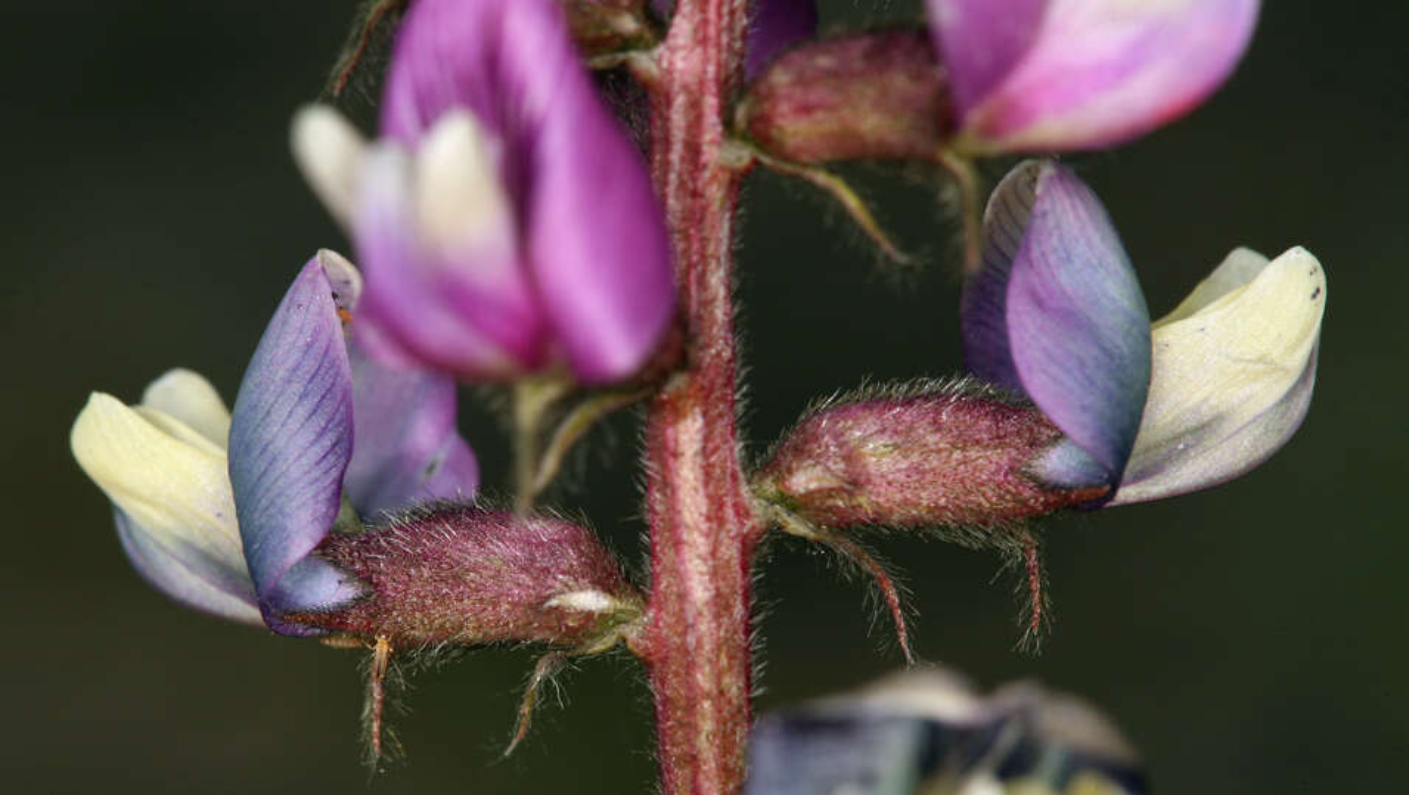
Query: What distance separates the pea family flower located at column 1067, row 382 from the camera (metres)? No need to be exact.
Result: 0.07 m.
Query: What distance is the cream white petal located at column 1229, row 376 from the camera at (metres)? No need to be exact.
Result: 0.07 m.
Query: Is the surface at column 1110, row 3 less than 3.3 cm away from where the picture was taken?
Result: No.
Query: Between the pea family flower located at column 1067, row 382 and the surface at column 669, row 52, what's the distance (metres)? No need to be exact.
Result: 0.01 m.
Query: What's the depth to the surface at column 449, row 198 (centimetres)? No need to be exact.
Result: 6 cm.
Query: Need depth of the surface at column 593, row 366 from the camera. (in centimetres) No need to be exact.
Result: 6 cm.
